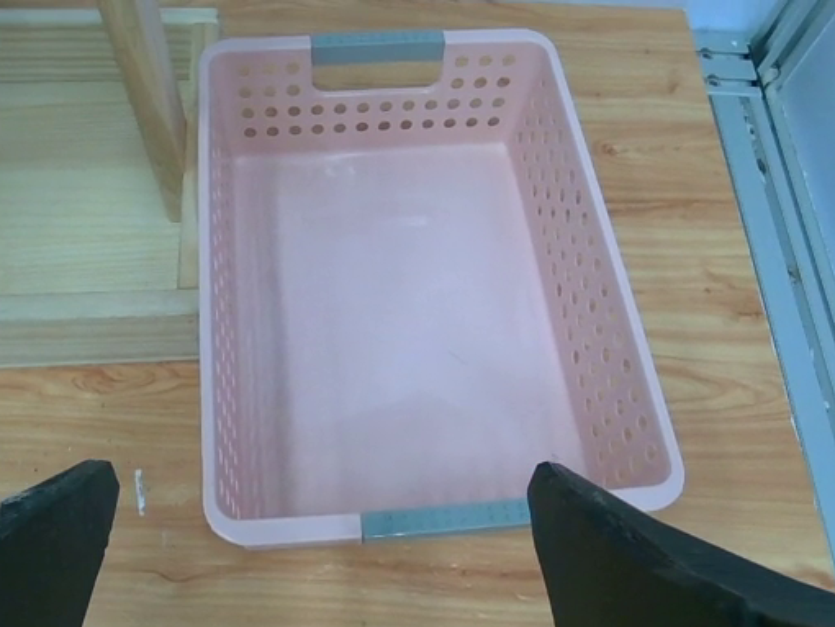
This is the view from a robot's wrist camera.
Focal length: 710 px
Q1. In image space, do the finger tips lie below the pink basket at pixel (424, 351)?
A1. yes

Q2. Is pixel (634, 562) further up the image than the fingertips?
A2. no

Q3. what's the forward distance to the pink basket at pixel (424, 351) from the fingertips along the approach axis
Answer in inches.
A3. around 8.2 in

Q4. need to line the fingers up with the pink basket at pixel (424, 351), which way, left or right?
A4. right

